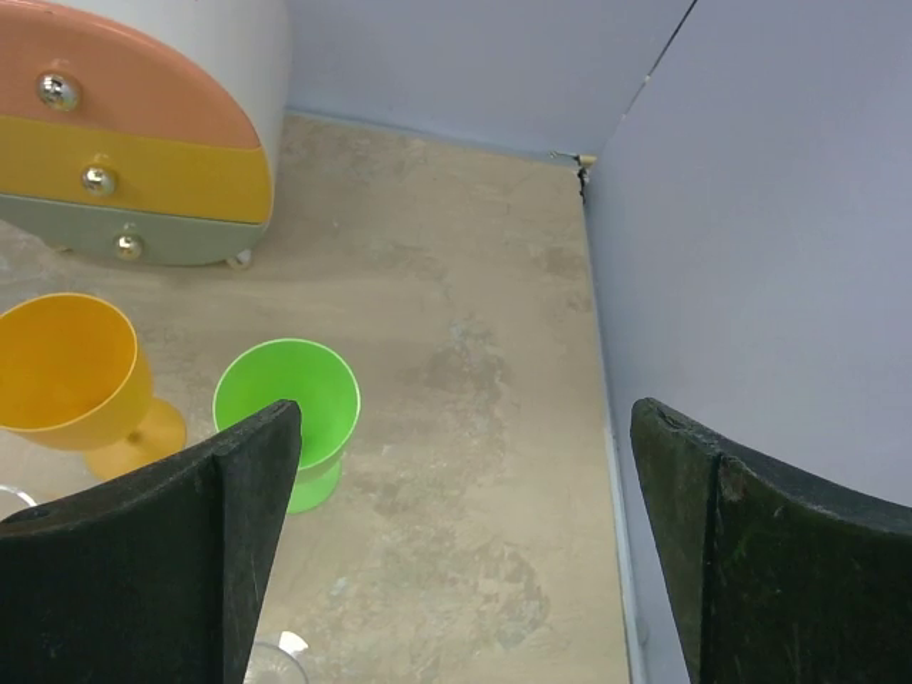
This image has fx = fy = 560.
Would the hand remain short of the orange goblet at (x=74, y=366) following a 10 in forward move along its axis? True or false? false
Must the end effector translate rightward to align with the orange goblet at (x=74, y=366)? True or false? false
